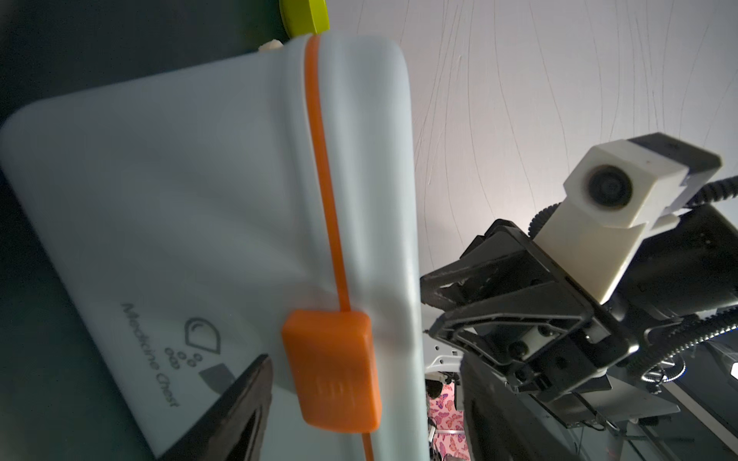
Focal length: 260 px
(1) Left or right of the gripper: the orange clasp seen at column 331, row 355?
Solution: I'd say left.
